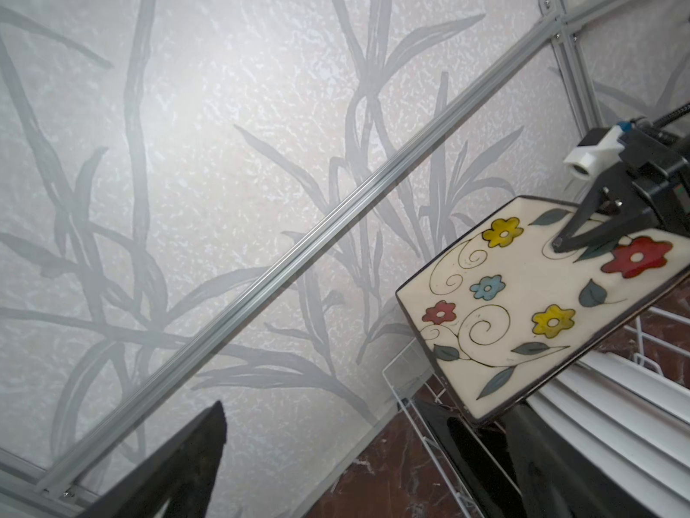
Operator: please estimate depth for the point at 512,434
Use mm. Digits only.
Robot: 88
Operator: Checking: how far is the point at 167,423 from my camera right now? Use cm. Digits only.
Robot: 53.1
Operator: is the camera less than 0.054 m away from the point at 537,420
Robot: No.
